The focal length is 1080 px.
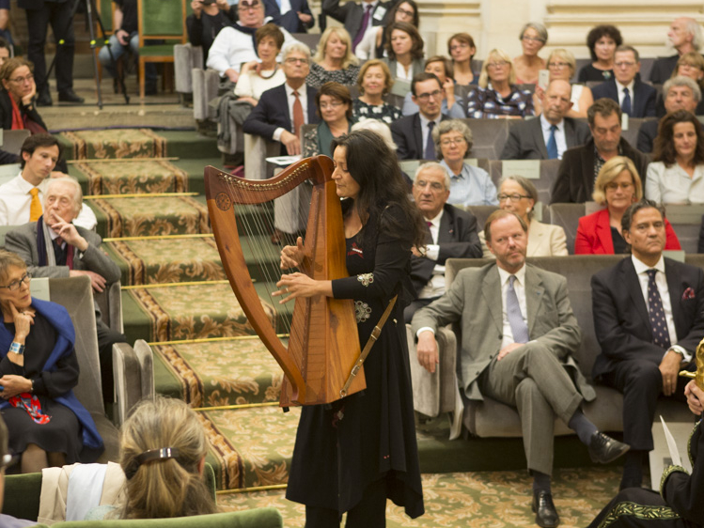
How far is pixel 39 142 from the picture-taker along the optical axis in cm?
485

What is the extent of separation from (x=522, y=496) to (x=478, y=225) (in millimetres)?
1440

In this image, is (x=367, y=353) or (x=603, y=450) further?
(x=603, y=450)

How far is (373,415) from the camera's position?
10.1 ft

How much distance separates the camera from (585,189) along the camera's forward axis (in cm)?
550

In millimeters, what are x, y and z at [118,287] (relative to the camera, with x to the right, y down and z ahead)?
(-945, 97, 4364)

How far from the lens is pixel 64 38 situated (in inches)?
344

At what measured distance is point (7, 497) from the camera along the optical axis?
2.19m

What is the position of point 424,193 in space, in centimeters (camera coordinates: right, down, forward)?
(31, -31, 468)

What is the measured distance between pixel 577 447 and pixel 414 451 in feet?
4.59

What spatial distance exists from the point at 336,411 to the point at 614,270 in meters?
1.66

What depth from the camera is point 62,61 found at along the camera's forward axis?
8869mm

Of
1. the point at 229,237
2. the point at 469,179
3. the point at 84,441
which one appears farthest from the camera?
the point at 469,179

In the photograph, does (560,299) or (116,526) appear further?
(560,299)

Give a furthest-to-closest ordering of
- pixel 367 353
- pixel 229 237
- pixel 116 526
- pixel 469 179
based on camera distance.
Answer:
pixel 469 179, pixel 367 353, pixel 229 237, pixel 116 526

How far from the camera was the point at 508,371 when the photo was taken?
4024 millimetres

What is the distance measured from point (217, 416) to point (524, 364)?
1.33 meters

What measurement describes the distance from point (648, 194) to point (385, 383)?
295 centimetres

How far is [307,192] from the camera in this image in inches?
193

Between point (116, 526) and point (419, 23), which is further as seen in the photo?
point (419, 23)

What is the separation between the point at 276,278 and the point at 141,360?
1.79 meters

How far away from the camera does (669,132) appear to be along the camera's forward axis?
5586mm

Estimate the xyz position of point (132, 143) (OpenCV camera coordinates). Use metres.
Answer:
(-1.45, -0.80, 7.10)
